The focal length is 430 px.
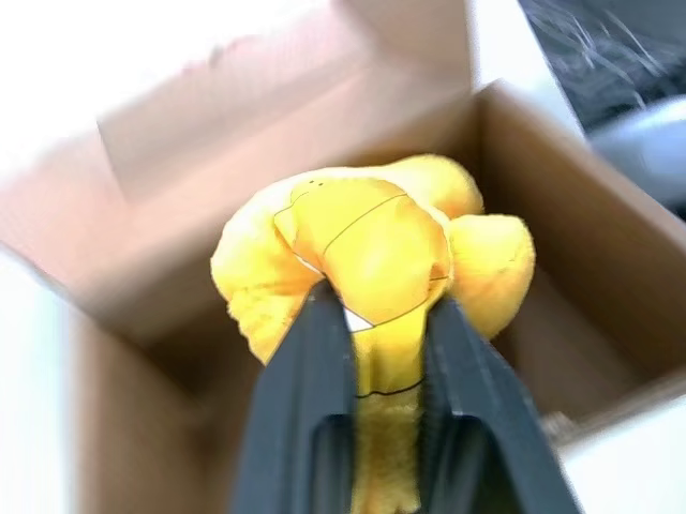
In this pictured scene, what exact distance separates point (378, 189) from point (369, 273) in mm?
18

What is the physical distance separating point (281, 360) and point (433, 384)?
23mm

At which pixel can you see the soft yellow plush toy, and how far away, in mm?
(371, 242), 73 mm

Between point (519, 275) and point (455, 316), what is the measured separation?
3.9 cm

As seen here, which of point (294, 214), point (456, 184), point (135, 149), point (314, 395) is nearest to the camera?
point (314, 395)

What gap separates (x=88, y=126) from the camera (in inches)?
9.34

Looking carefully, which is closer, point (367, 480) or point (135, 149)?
point (367, 480)

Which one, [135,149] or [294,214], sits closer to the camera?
[294,214]

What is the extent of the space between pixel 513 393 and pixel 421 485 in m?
0.02

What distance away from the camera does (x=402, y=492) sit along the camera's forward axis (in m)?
0.07

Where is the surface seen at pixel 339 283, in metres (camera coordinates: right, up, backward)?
(0.000, -0.005, -0.076)

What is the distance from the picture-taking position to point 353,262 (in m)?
0.07

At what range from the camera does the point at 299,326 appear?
70 millimetres

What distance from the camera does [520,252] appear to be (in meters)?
0.10

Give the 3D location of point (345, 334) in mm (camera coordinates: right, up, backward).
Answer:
(1, -12, -68)

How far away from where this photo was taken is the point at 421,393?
70mm

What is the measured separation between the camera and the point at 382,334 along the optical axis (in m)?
0.07

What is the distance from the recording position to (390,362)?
72 mm
